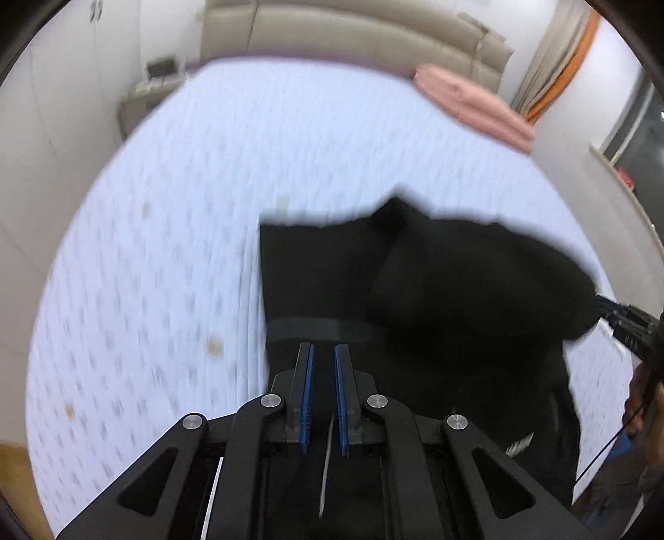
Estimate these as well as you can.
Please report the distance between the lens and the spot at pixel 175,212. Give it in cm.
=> 33.7 cm
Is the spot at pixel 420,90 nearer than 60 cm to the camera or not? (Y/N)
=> N
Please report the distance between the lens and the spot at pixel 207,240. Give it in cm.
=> 32.2 cm
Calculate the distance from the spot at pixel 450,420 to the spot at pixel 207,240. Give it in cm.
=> 34.1 cm
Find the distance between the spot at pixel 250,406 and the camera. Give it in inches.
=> 2.9 in
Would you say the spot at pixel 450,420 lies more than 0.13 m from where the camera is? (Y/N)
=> N
